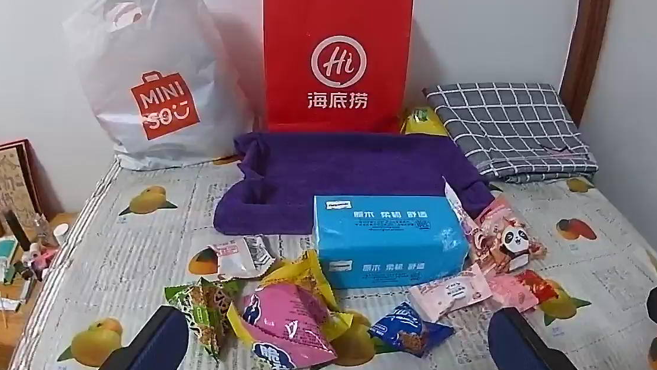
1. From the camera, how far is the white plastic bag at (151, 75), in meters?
~0.442 meters
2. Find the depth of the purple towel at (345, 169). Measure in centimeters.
~55.4 centimeters
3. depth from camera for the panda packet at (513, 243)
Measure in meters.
~0.381 meters
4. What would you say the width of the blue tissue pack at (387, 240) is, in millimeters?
~99 millimeters
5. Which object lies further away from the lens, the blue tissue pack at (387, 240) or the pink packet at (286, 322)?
the blue tissue pack
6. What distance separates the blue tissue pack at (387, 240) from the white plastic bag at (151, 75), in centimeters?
~39.2 centimeters
